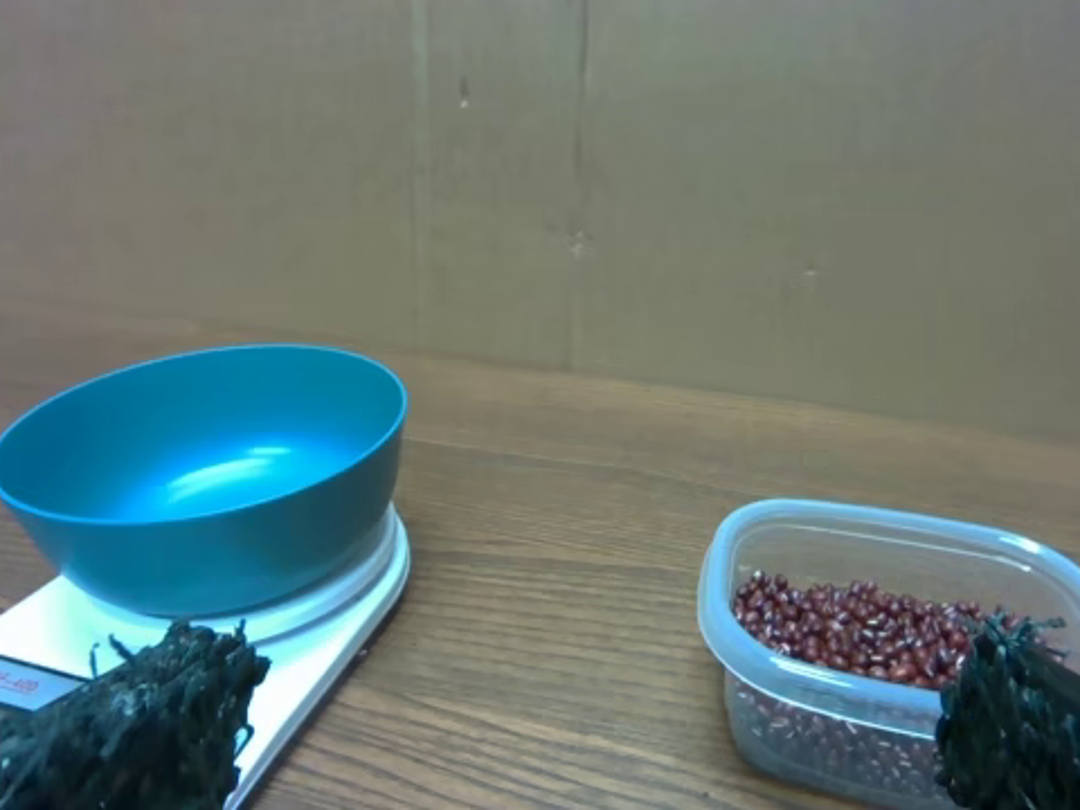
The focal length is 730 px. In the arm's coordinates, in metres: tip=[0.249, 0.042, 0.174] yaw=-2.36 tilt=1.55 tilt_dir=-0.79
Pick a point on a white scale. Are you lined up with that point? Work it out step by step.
White scale: at (16, 664)
Going straight down, the gripper lands: below the picture
Offset right in the picture ~ -0.235 m
Offset up in the picture ~ 0.147 m
Picture right, in the arm's axes = (cos(yaw), sin(yaw)) = (cos(-2.36), sin(-2.36)) = (-0.710, -0.704)
Picture up, in the arm's axes = (-sin(yaw), cos(yaw)) = (0.704, -0.710)
Move = offset right * picture right + offset up * picture up = -0.235 * (-0.710, -0.704) + 0.147 * (0.704, -0.710) = (0.270, 0.061) m
New position = tip + move = (0.249, 0.042) + (0.270, 0.061) = (0.519, 0.103) m
Length of the move = sqrt(0.270**2 + 0.061**2) = 0.277 m
Lined up (within 0.02 m)? 0.277 >= 0.02, so no
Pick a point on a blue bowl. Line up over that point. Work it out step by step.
Blue bowl: at (192, 480)
Going straight down, the gripper lands: below the picture
Offset right in the picture ~ -0.215 m
Offset up in the picture ~ 0.254 m
Picture right, in the arm's axes = (cos(yaw), sin(yaw)) = (cos(-2.36), sin(-2.36)) = (-0.710, -0.704)
Picture up, in the arm's axes = (-sin(yaw), cos(yaw)) = (0.704, -0.710)
Move = offset right * picture right + offset up * picture up = -0.215 * (-0.710, -0.704) + 0.254 * (0.704, -0.710) = (0.331, -0.029) m
New position = tip + move = (0.249, 0.042) + (0.331, -0.029) = (0.580, 0.013) m
Length of the move = sqrt(0.331**2 + (-0.029)**2) = 0.332 m
Lined up before moving (within 0.02 m)? 0.332 >= 0.02, so no
